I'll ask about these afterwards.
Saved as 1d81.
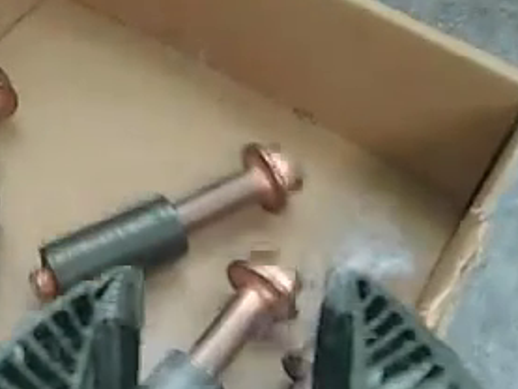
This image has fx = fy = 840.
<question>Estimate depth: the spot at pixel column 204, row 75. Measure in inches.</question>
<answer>Close to 10.4 in.</answer>
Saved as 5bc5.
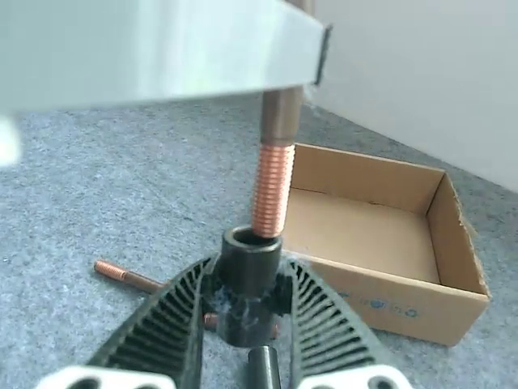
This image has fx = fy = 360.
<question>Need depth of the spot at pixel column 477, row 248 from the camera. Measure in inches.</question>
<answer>I'd estimate 13.3 in.</answer>
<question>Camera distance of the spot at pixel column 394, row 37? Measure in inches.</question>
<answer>Around 17.5 in.</answer>
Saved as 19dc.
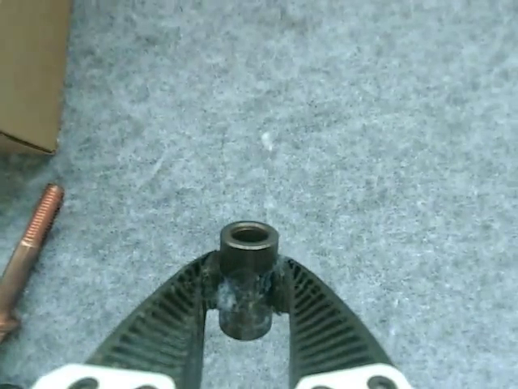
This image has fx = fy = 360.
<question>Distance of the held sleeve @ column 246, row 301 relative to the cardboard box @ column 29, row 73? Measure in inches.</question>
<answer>5.5 in</answer>
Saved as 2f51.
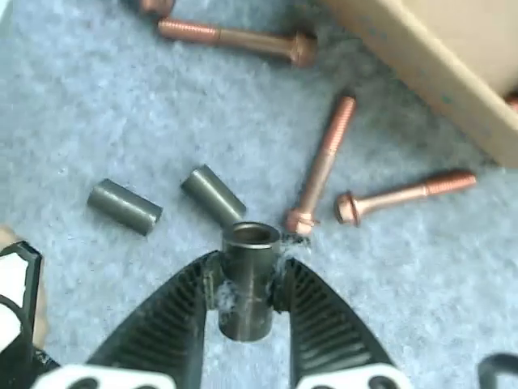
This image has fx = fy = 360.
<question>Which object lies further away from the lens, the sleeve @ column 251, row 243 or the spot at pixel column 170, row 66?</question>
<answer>The spot at pixel column 170, row 66 sits farther back.</answer>
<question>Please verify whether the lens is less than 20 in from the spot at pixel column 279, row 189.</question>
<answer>yep</answer>
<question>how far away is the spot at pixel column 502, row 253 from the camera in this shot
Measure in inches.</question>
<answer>The camera is 8.2 in from the spot at pixel column 502, row 253.</answer>
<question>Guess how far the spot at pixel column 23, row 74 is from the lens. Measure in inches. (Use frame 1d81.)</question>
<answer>Roughly 10.1 in from the viewpoint.</answer>
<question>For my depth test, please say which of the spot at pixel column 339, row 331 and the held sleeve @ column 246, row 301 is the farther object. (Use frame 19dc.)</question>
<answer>I think the held sleeve @ column 246, row 301.</answer>
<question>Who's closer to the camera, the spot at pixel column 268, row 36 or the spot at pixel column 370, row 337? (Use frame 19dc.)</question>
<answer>The spot at pixel column 370, row 337 is nearer.</answer>
